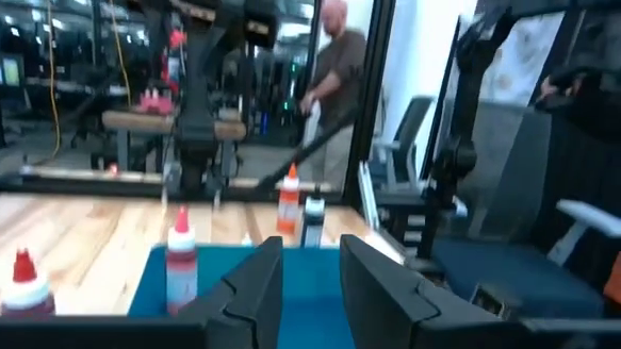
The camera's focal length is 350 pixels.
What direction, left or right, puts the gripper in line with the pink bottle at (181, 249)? The answer is left.
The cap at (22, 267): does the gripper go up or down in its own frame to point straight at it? For pointing at the cap at (22, 267), the required vertical shift in gripper coordinates is down.
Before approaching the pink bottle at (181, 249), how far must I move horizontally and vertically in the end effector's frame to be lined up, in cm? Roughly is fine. Move the gripper 12 cm to the left and 12 cm down.
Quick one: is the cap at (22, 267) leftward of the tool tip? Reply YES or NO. YES
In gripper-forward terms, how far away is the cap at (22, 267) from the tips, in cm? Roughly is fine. It's 12 cm.
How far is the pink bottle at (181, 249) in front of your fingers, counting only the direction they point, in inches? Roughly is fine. Approximately 9 in.
